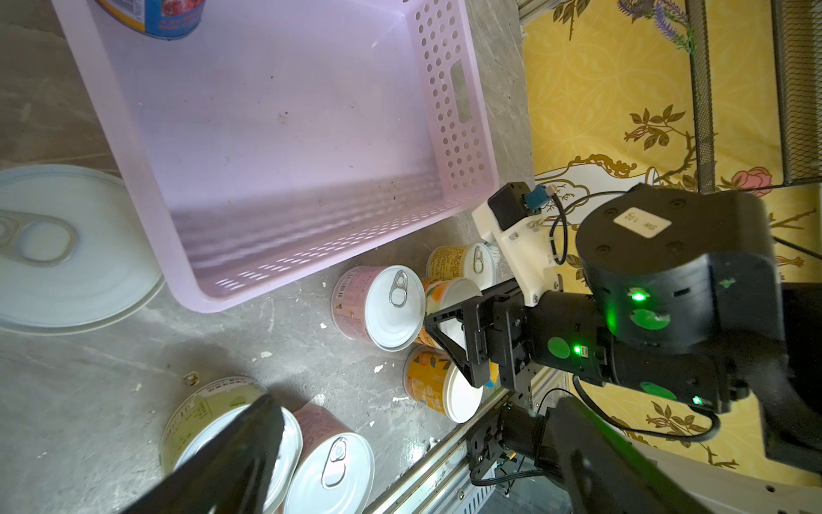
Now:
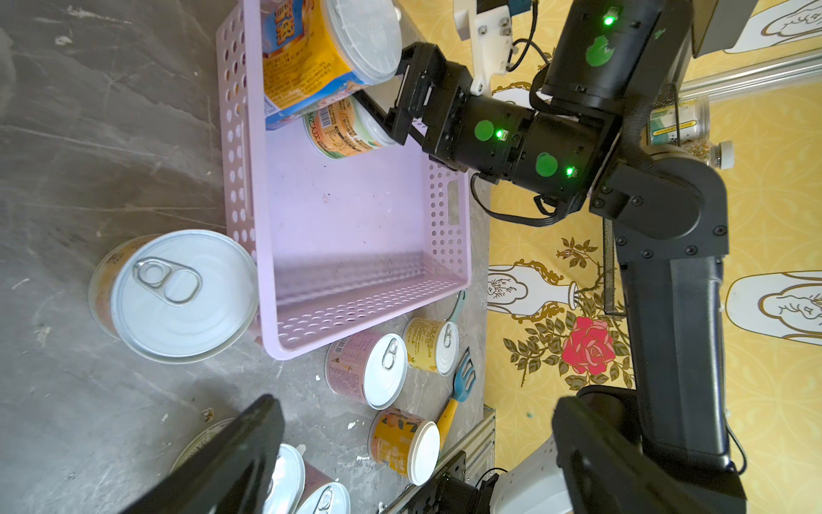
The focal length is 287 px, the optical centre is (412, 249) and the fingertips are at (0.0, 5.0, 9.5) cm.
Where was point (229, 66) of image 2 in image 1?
out of view
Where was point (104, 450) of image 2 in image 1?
[75, 426]
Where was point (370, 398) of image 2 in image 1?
[379, 341]
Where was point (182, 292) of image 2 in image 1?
[49, 248]
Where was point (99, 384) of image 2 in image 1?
[43, 363]
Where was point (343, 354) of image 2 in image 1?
[345, 298]
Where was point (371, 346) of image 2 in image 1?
[368, 285]
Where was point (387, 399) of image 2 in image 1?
[406, 338]
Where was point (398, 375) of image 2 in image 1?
[416, 310]
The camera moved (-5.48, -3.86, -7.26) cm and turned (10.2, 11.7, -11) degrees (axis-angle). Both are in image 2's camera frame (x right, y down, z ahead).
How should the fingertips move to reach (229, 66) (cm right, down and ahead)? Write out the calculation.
In image 1: out of view, so can't triangulate
Depth by eye ≈ 22.4 cm
Right of the camera ≈ -14.4 cm
Down from the camera ≈ -13.4 cm
From the fingertips = (right, down, depth) − fingertips = (-14.4, -13.4, 22.4) − (0.0, 5.0, 9.5) = (-14.4, -18.4, 12.9) cm
Would the fingertips close on that exact spot? no
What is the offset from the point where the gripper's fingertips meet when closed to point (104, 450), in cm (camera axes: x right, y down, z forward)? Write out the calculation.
In image 1: (75, 426)
Lens distortion: small
Corrected for the turn = (75, 426) rotated by (-10.2, -11.7, 11) degrees = (-251, 481)
Disparity in x = -251 − 104 = -355 px
Pixels from centre = -251 − 412 = -663 px
Depth = (focal length × move right − pixels from centre × move ahead) / disparity = (287 × (-5.48) − (-663) × (-7.26)) / (-355) = (-1572.76 − 4813.38) / (-355) = -6386.14 / (-355) = 18.0 cm
Right of the camera ≈ -19.4 cm
Down from the camera ≈ 11.8 cm
From the fingertips = (right, down, depth) − fingertips = (-19.4, 11.8, 18.0) − (0.0, 5.0, 9.5) = (-19.4, 6.8, 8.5) cm
Would the fingertips close on that exact spot? no
